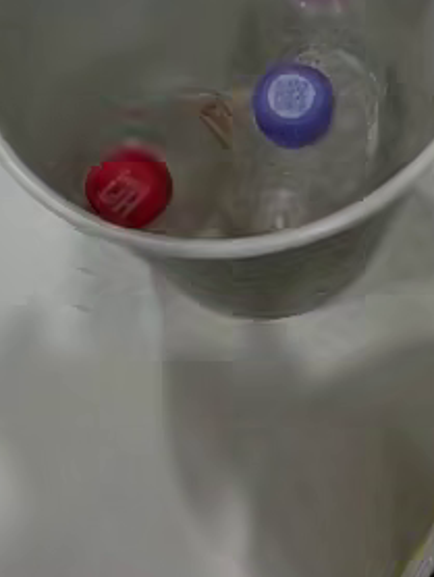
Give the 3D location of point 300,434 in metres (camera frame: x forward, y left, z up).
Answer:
(0.483, -0.047, -0.081)

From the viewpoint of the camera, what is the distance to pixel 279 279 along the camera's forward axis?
353 mm

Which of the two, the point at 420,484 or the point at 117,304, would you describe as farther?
the point at 117,304

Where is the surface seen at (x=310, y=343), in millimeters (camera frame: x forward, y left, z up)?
(494, -55, -31)

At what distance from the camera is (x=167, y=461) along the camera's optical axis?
48.7 cm

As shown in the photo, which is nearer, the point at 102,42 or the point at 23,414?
the point at 102,42

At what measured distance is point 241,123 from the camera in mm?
498

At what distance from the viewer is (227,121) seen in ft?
1.636

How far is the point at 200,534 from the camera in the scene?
0.476 metres

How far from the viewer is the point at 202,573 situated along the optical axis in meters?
0.471

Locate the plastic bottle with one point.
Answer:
(131, 187)

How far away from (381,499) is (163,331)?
15.5 centimetres

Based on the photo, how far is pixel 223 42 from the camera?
0.468 metres

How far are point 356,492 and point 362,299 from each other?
0.109m

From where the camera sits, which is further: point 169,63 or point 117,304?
point 117,304

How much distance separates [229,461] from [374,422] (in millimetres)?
85

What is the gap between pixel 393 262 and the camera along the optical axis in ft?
1.644

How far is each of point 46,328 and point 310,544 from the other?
0.650ft
